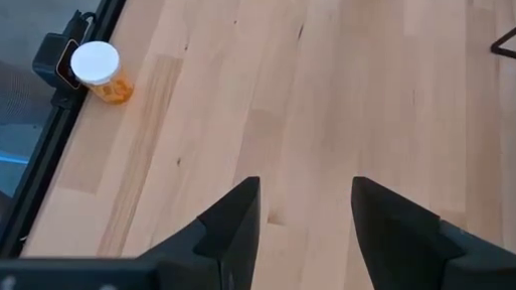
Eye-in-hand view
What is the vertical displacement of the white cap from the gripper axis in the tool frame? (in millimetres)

up 19

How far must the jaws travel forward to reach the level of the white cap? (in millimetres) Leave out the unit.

240

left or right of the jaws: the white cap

left

